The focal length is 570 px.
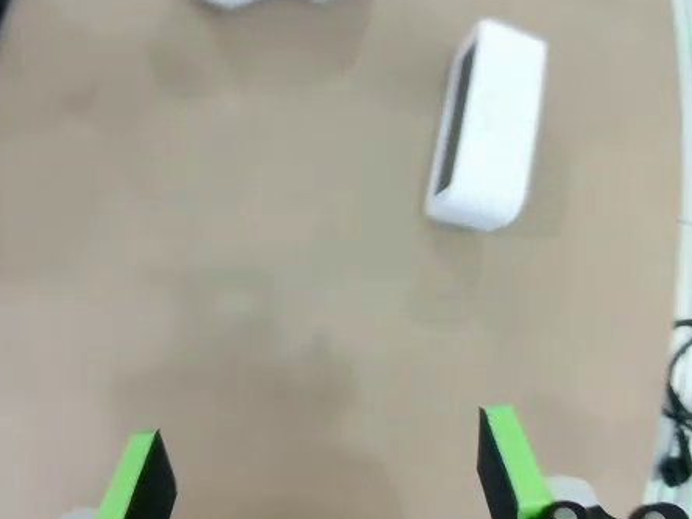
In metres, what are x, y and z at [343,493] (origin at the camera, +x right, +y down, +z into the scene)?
(0.000, 0.167, 0.382)

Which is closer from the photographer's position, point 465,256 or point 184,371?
point 184,371

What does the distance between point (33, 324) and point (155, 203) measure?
0.414 ft

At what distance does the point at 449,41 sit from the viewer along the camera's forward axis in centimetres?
42.3

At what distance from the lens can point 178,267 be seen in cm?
38.1

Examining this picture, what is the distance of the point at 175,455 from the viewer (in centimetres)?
36.9

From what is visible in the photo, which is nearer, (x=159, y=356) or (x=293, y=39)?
(x=159, y=356)

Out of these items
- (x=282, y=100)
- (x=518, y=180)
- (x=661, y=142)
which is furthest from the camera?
(x=661, y=142)

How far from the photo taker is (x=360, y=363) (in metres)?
0.39

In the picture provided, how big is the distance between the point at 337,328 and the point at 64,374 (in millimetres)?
198

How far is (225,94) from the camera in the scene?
0.40 m

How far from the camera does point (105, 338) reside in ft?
1.21

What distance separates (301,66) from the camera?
40.5cm

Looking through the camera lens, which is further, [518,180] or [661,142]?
[661,142]

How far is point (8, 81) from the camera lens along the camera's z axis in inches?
14.76

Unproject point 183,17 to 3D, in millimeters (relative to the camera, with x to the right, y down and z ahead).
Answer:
(-123, -187, 397)

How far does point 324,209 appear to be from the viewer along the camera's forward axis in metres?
0.40

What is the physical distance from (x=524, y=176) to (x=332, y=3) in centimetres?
20.3

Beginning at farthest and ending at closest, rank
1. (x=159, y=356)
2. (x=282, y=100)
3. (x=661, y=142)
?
(x=661, y=142) > (x=282, y=100) > (x=159, y=356)

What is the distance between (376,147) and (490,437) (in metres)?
0.31

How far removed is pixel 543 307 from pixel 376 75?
0.21m

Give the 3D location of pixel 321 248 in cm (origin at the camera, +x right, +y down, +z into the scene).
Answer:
(-1.7, -0.8, 39.5)

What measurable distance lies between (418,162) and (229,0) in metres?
0.18
